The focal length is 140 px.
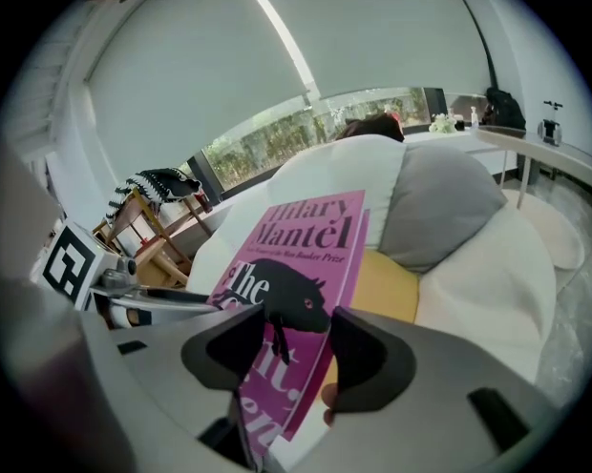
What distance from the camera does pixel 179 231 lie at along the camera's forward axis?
82.1 cm

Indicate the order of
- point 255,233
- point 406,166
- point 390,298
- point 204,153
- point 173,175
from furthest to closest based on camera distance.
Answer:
1. point 204,153
2. point 173,175
3. point 406,166
4. point 390,298
5. point 255,233

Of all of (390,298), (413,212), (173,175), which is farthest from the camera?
(173,175)

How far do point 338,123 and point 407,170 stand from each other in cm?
72.2

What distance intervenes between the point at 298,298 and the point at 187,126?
1096 mm

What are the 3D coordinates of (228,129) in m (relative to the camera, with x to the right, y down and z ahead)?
(-0.374, -0.593, 0.646)

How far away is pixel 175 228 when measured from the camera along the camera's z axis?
0.675m

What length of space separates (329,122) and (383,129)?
1.275 ft

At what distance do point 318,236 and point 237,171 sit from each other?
3.408ft

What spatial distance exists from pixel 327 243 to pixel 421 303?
0.245 meters

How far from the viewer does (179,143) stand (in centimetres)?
67.3

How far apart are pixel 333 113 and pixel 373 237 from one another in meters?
0.842

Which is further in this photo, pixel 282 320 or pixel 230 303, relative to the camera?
pixel 230 303

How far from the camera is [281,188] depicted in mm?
490

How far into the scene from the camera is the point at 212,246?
0.448 metres

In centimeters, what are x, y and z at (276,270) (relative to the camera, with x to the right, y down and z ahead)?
(-1.6, 2.8, 11.7)

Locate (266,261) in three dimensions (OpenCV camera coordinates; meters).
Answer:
(-0.026, 0.023, 0.126)

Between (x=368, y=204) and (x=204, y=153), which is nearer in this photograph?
(x=368, y=204)

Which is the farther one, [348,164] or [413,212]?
[348,164]

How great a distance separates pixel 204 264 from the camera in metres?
0.405

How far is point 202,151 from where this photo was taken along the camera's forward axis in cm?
85.0

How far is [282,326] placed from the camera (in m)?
0.094

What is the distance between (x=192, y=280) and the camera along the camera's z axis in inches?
14.98
